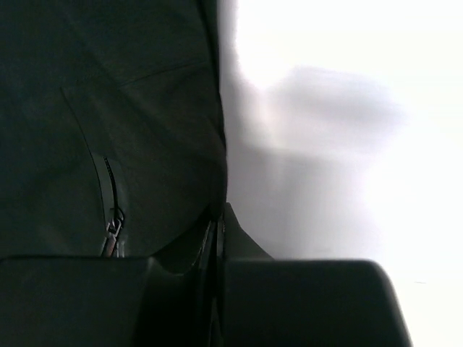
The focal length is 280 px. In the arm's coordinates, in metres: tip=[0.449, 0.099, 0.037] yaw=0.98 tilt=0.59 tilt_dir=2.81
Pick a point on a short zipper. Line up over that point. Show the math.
Short zipper: at (113, 228)
Spot straight below the gripper: (227, 193)
Error right in the picture ≈ -0.078 m
Error up in the picture ≈ -0.032 m
Picture right, in the arm's axes = (cos(yaw), sin(yaw)) = (cos(0.98), sin(0.98)) = (0.557, 0.830)
Picture up, in the arm's axes = (-sin(yaw), cos(yaw)) = (-0.830, 0.557)
Move = error right × picture right + error up × picture up = -0.078 × (0.557, 0.830) + (-0.032) × (-0.830, 0.557) = (-0.017, -0.083) m
New position = tip + move = (0.449, 0.099) + (-0.017, -0.083) = (0.432, 0.016) m
Length of the move = √((-0.017)² + (-0.083)²) = 0.085 m
Lined up before the move (within 0.02 m)? 0.085 ≥ 0.02, so no
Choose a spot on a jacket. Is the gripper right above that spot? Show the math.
Jacket: at (145, 108)
Spot straight below the gripper: (227, 193)
Error right in the picture ≈ -0.045 m
Error up in the picture ≈ 0.049 m
Picture right, in the arm's axes = (cos(yaw), sin(yaw)) = (cos(0.98), sin(0.98)) = (0.557, 0.830)
Picture up, in the arm's axes = (-sin(yaw), cos(yaw)) = (-0.830, 0.557)
Move = error right × picture right + error up × picture up = -0.045 × (0.557, 0.830) + 0.049 × (-0.830, 0.557) = (-0.066, -0.010) m
New position = tip + move = (0.449, 0.099) + (-0.066, -0.010) = (0.383, 0.089) m
Length of the move = √((-0.066)² + (-0.010)²) = 0.067 m
Lined up (within 0.02 m)? 0.067 ≥ 0.02, so no
